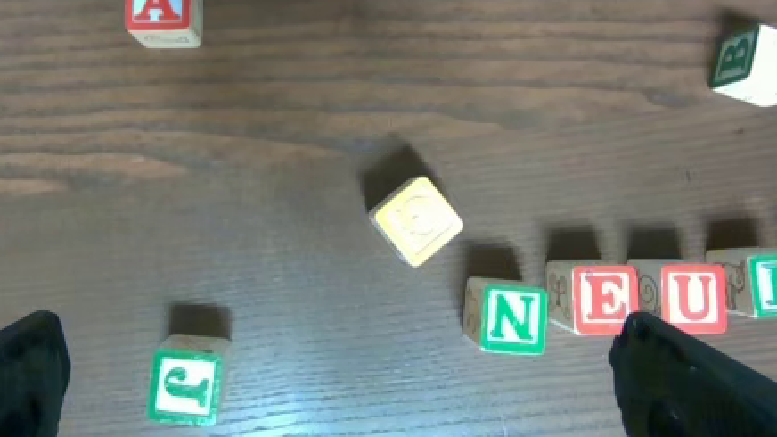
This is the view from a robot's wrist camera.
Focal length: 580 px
Tearing strips off a print of this image starting at its bottom, which of the yellow block at column 417, row 220 or the green block at column 186, row 384 is torn away first?
Answer: The green block.
Which of the yellow block at column 417, row 220 or the green block at column 186, row 384 does not have the other one to its right, from the camera's view?
Answer: The yellow block.
Sliding the yellow block at column 417, row 220 straight sideways in the image until it meets the green block at column 186, row 384, which direction would it travel: left or right?
Answer: Left.
